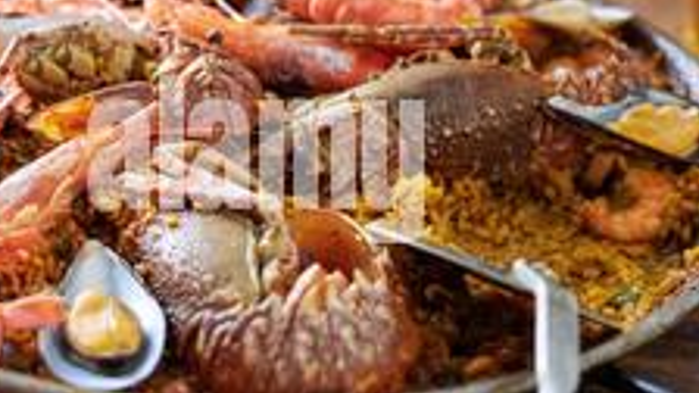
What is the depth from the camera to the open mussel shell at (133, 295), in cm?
51.1
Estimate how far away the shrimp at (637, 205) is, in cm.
59.5
